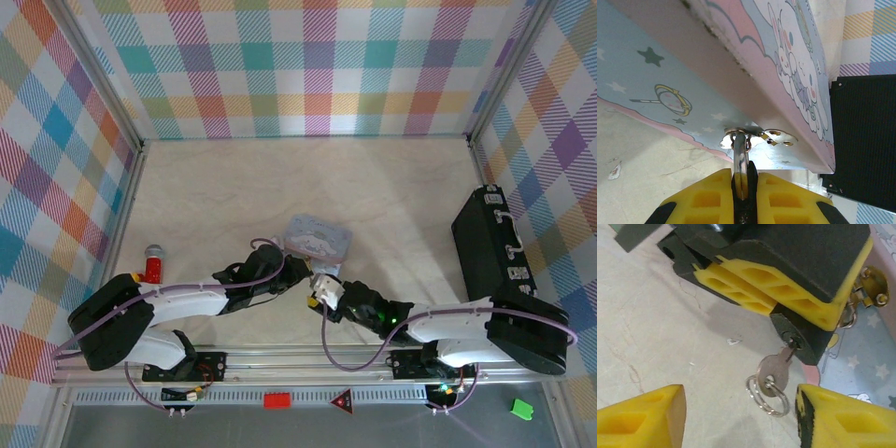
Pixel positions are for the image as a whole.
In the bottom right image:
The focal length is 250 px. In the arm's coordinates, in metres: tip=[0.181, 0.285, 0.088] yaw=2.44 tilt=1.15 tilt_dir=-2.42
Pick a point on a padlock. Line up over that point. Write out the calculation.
Padlock: pixel (803, 335)
Going straight down, the gripper lands at: (703, 435)
Gap right in the image ≈ 0.018 m
Gap up in the image ≈ 0.020 m
Image right, in the arm's axes = (cos(yaw), sin(yaw)) = (cos(2.44), sin(2.44)) = (-0.764, 0.645)
Image up, in the arm's axes = (-sin(yaw), cos(yaw)) = (-0.645, -0.764)
Move = gap right · image right + gap up · image up = 0.018 · (-0.764, 0.645) + 0.020 · (-0.645, -0.764) = (-0.027, -0.004) m
Target = tip + move = (0.181, 0.285) + (-0.027, -0.004) = (0.154, 0.281) m
Length of the move = √((-0.027)² + (-0.004)²) = 0.027 m
Lined up before moving (within 0.02 m)? 0.027 ≥ 0.02, so no
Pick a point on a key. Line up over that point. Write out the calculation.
Key: pixel (777, 365)
Going straight down, the gripper lands at: (703, 435)
Gap right in the image ≈ 0.014 m
Gap up in the image ≈ 0.014 m
Image right, in the arm's axes = (cos(yaw), sin(yaw)) = (cos(2.44), sin(2.44)) = (-0.764, 0.645)
Image up, in the arm's axes = (-sin(yaw), cos(yaw)) = (-0.645, -0.764)
Move = gap right · image right + gap up · image up = 0.014 · (-0.764, 0.645) + 0.014 · (-0.645, -0.764) = (-0.020, -0.002) m
Target = tip + move = (0.181, 0.285) + (-0.020, -0.002) = (0.161, 0.283) m
Length of the move = √((-0.020)² + (-0.002)²) = 0.02010 m
Lined up before moving (within 0.02 m)? 0.02010 ≥ 0.02, so no
